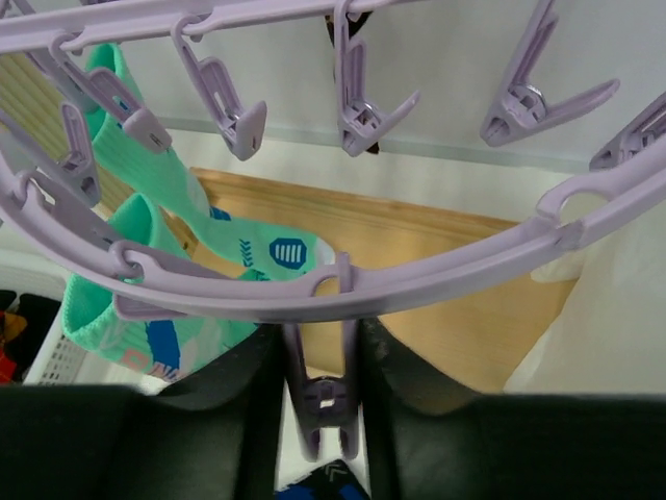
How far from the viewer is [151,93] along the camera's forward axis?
64.7 cm

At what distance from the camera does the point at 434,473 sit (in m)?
0.050

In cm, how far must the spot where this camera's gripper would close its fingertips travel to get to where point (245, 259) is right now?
35.0

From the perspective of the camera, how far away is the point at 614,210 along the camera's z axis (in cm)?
9.4

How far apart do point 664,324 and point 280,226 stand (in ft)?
1.330

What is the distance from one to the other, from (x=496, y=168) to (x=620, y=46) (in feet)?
0.647

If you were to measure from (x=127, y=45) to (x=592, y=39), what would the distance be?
1.925 ft

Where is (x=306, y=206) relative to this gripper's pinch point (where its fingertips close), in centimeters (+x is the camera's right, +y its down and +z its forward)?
(-3.2, -8.4, 41.0)

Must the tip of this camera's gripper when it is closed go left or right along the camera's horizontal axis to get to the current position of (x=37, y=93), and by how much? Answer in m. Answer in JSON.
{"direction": "left", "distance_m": 0.215}

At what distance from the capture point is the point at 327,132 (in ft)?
2.081

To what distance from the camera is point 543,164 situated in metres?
0.575

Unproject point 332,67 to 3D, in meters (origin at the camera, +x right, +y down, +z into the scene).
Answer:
(-0.001, -0.240, 0.525)

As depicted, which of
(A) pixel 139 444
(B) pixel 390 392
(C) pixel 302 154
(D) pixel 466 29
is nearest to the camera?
(A) pixel 139 444

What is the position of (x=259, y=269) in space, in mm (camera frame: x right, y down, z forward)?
(-88, 19, 490)

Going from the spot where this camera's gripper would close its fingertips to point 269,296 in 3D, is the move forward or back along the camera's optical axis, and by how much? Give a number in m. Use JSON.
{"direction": "back", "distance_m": 0.040}

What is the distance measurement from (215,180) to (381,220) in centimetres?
23.3

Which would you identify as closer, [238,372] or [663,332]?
[238,372]

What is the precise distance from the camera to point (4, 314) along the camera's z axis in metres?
0.484

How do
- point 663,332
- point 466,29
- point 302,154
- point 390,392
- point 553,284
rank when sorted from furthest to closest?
point 302,154 > point 553,284 > point 466,29 > point 663,332 > point 390,392

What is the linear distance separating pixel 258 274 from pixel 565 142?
0.444 metres

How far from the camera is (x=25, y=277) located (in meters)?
0.490

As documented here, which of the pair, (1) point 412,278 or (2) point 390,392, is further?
(1) point 412,278

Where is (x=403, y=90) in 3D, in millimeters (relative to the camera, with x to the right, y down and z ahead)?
(92, -214, 533)

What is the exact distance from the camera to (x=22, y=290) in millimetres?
524

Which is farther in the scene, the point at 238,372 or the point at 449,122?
the point at 449,122

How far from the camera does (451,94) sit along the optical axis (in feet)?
1.712

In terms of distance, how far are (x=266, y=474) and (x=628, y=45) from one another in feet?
1.738
